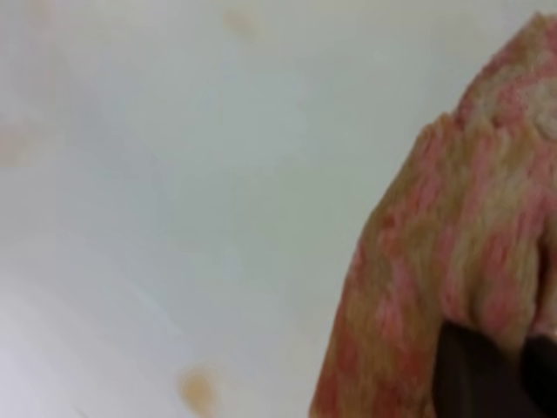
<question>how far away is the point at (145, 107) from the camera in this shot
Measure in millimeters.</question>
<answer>228 mm.</answer>
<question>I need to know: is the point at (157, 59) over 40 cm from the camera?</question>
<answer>No.</answer>
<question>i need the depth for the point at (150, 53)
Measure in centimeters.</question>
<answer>22.9 cm.</answer>
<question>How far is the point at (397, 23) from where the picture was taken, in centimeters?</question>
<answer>22.6 cm.</answer>
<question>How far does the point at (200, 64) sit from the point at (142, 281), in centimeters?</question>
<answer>9.6 cm.</answer>
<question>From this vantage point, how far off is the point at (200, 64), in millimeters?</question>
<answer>228 mm.</answer>
